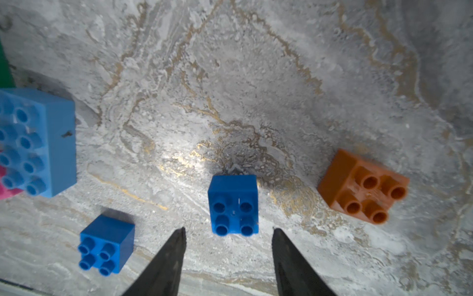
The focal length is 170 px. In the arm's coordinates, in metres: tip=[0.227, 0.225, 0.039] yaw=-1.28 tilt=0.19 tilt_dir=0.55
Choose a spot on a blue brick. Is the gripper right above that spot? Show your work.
Blue brick: at (232, 205)
Where the gripper would land: (231, 228)
Gap right in the image ≈ 0.000 m
Gap up in the image ≈ 0.015 m
Image right, in the arm's axes = (cos(yaw), sin(yaw)) = (cos(-1.28), sin(-1.28)) = (0.287, -0.958)
Image up, in the arm's axes = (-sin(yaw), cos(yaw)) = (0.958, 0.287)
Move = gap right × image right + gap up × image up = 0.000 × (0.287, -0.958) + 0.015 × (0.958, 0.287) = (0.014, 0.004) m
Target = tip + move = (0.227, 0.225) + (0.014, 0.004) = (0.241, 0.229) m
Distance to move = √(0.014² + 0.004²) = 0.015 m
Lined up (within 0.02 m)? 0.015 < 0.02, so yes
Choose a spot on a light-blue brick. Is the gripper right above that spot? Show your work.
Light-blue brick: at (36, 142)
Where the gripper would land: (231, 228)
Gap right in the image ≈ -0.124 m
Gap up in the image ≈ 0.047 m
Image right, in the arm's axes = (cos(yaw), sin(yaw)) = (cos(-1.28), sin(-1.28)) = (0.287, -0.958)
Image up, in the arm's axes = (-sin(yaw), cos(yaw)) = (0.958, 0.287)
Move = gap right × image right + gap up × image up = -0.124 × (0.287, -0.958) + 0.047 × (0.958, 0.287) = (0.009, 0.132) m
Target = tip + move = (0.227, 0.225) + (0.009, 0.132) = (0.236, 0.357) m
Distance to move = √(0.009² + 0.132²) = 0.132 m
Lined up (within 0.02 m)? 0.132 ≥ 0.02, so no
